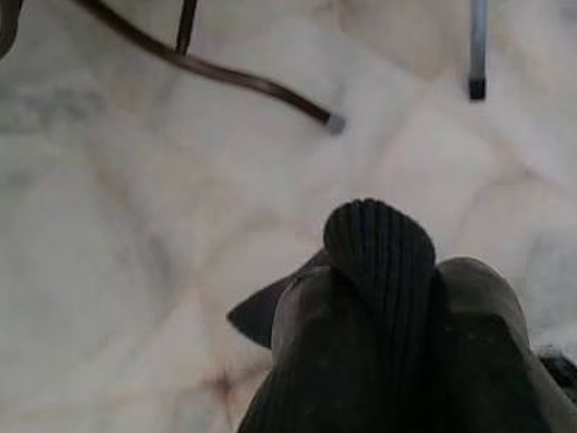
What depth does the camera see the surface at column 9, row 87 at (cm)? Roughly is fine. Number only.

96

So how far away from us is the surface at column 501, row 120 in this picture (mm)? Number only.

786

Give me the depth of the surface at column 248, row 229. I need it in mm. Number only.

793

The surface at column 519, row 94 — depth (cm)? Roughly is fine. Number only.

80

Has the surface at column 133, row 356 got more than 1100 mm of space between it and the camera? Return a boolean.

false

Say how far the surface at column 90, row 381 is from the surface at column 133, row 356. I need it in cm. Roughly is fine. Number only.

6

